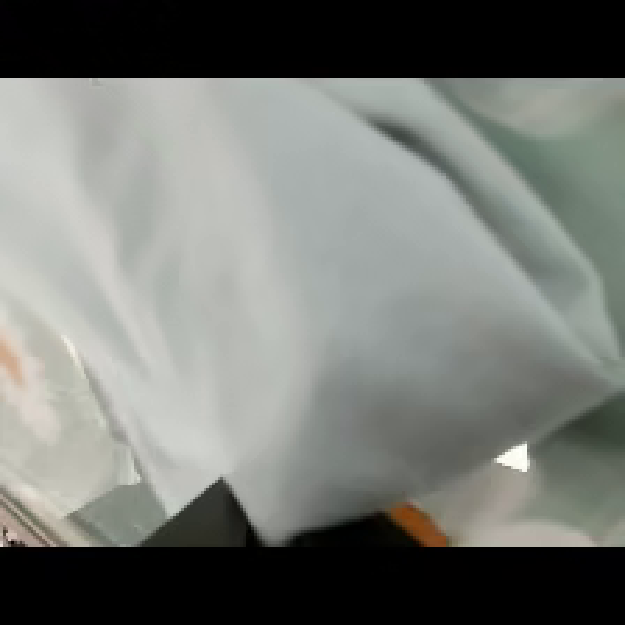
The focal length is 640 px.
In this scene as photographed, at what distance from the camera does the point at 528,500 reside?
0.502ft

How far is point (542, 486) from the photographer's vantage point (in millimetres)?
148

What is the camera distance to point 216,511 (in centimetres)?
14.7

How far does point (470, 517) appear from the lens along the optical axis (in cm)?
16.8

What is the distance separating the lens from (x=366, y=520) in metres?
0.14

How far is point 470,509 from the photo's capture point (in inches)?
6.57

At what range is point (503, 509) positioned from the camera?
16.0 centimetres
